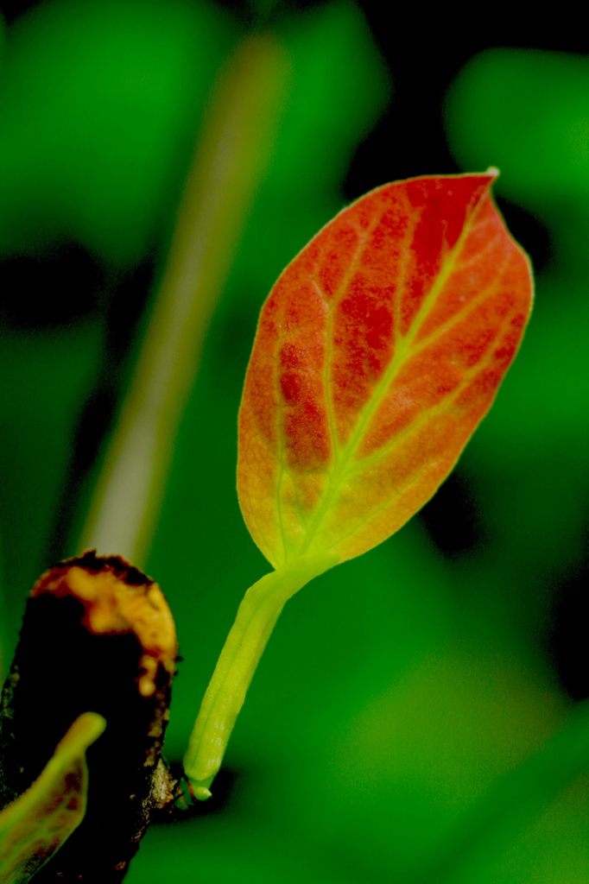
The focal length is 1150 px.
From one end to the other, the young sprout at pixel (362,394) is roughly 4 cm.
